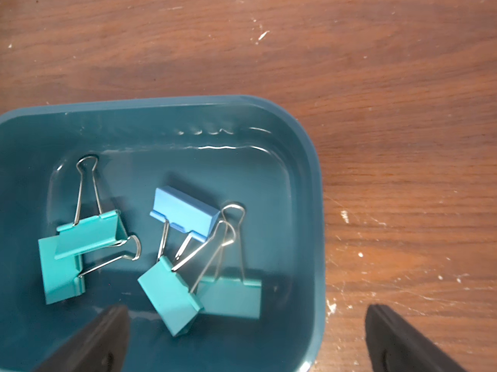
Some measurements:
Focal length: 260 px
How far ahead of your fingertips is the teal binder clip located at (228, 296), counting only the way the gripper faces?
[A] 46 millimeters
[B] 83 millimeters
B
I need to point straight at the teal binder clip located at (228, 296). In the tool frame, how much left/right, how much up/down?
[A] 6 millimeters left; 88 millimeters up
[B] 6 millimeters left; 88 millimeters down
B
